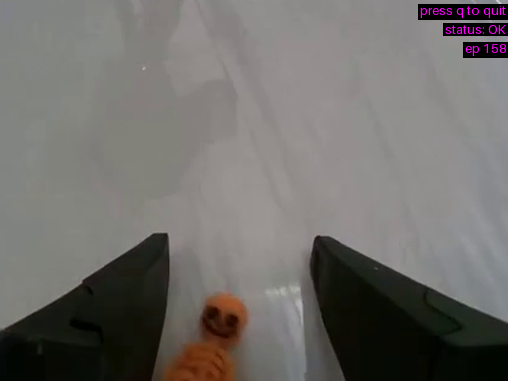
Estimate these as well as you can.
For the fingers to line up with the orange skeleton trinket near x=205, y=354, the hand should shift 11mm left.
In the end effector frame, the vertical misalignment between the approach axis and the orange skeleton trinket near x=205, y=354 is 17mm down.
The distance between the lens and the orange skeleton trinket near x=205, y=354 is 96mm.
